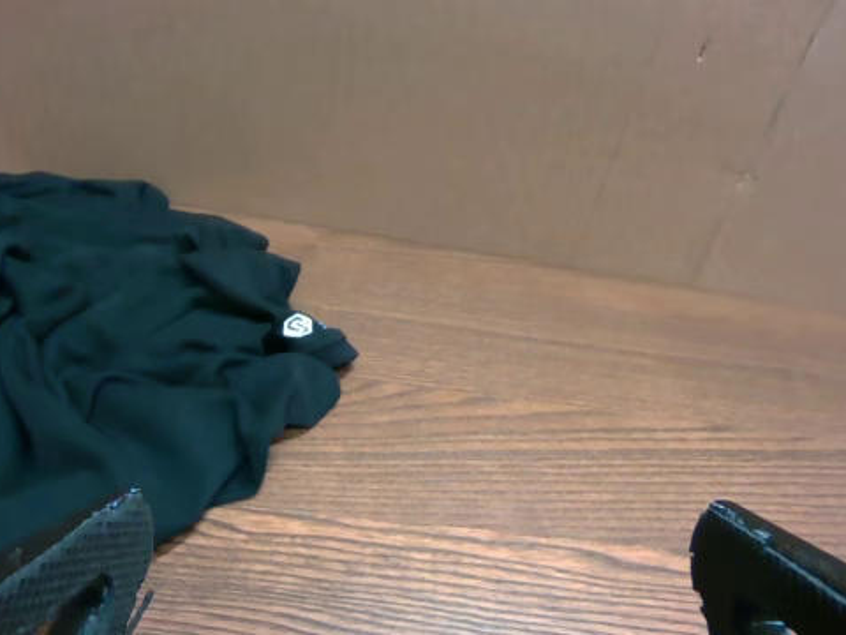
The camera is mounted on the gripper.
**Question:** What is the remaining forward travel for the fingers to reach the black garment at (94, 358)? Answer in a sentence.
**Answer:** Moving straight along its axis, the tool tip reaches the level of the black garment after 20.6 centimeters.

**Question:** Tell me which way, left or right, the TCP should go for the black garment. Answer in a sentence.
**Answer:** The black garment is positioned to the gripper's left.

